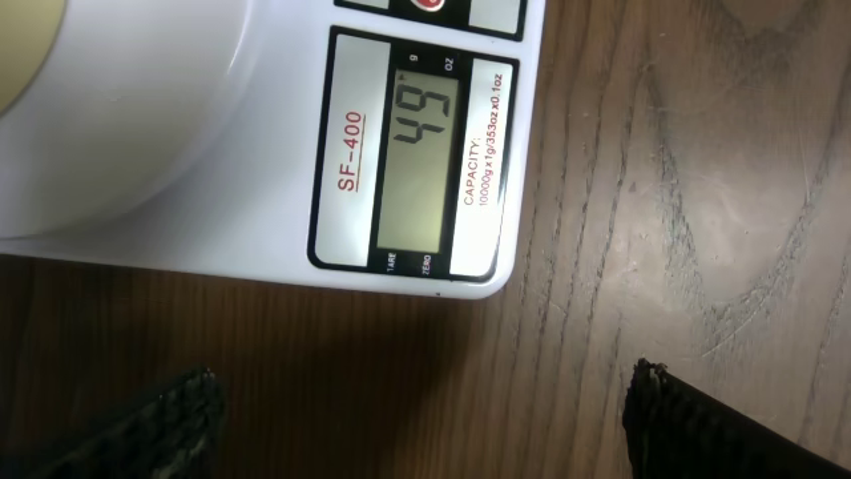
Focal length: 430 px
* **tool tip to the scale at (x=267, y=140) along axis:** 49 mm.
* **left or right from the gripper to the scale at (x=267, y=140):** Left.
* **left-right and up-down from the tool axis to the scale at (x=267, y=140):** 44 mm left, 44 mm up.
